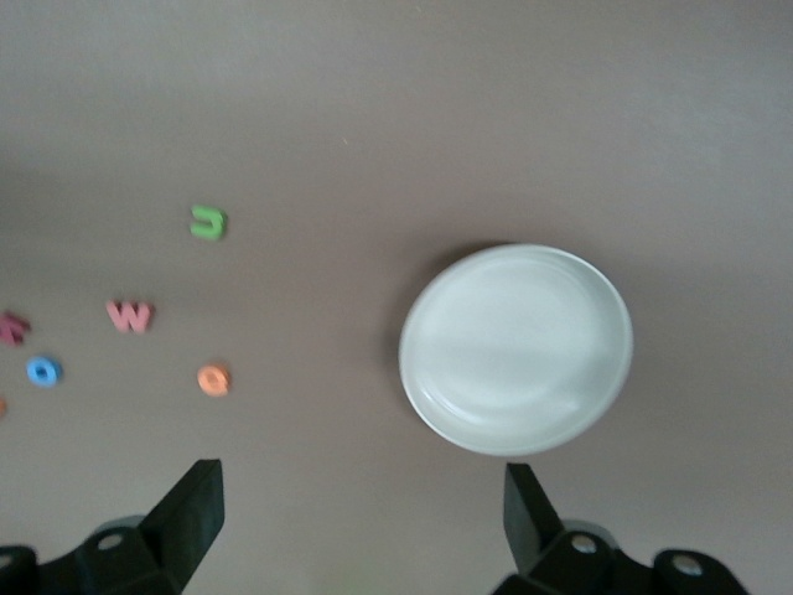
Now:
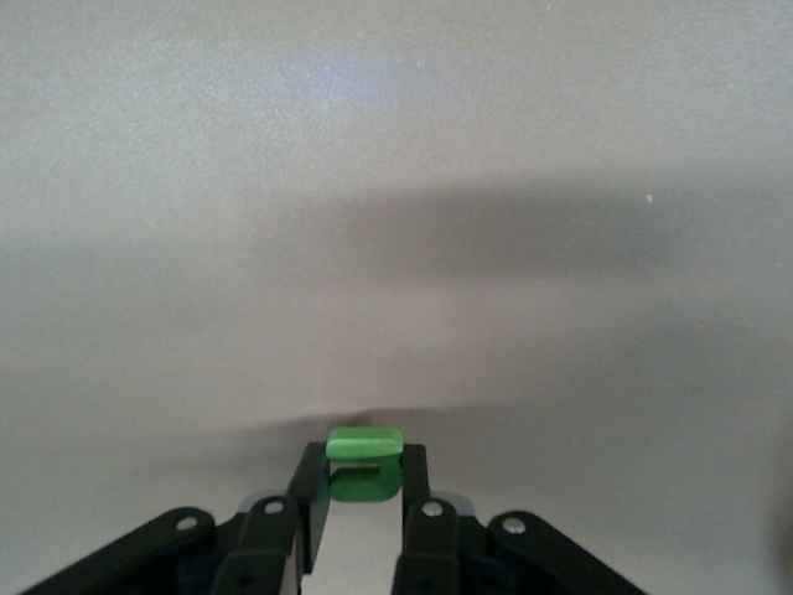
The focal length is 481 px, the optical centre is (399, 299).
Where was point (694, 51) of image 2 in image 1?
[368, 86]
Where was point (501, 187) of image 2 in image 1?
[284, 119]
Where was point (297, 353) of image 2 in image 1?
[185, 169]
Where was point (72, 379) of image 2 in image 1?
[76, 153]
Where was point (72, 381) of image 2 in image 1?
[76, 154]
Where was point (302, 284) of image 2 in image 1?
[193, 138]
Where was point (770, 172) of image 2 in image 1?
[392, 144]
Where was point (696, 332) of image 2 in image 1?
[358, 205]
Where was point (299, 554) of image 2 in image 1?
on the gripper
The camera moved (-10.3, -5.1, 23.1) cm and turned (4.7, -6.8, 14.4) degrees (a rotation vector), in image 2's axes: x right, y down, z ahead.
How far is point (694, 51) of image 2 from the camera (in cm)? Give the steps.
Same point in image 1: (368, 86)
Lens distortion: small
Without the rotation = (368, 86) rotated by (-4.7, 6.8, -14.4) degrees = (379, 139)
Disparity in x = 379 − 694 = -315 px
Pixels from centre = 379 − 399 = -20 px
Depth = (focal length × move right − pixels from centre × move ahead) ÷ disparity = (481 × (-10.3) − (-20) × 23.1) ÷ (-315) = (-4954.3 − (-462)) ÷ (-315) = -4492.3 ÷ (-315) = 14.3 cm
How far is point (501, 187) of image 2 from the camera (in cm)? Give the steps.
Same point in image 1: (284, 119)
Lens distortion: small
Without the rotation = (284, 119) rotated by (-4.7, 6.8, -14.4) degrees = (310, 192)
Disparity in x = 310 − 501 = -191 px
Pixels from centre = 310 − 399 = -89 px
Depth = (focal length × move right − pixels from centre × move ahead) ÷ disparity = (481 × (-10.3) − (-89) × 23.1) ÷ (-191) = (-4954.3 − (-2055.9)) ÷ (-191) = -2898.4 ÷ (-191) = 15.2 cm
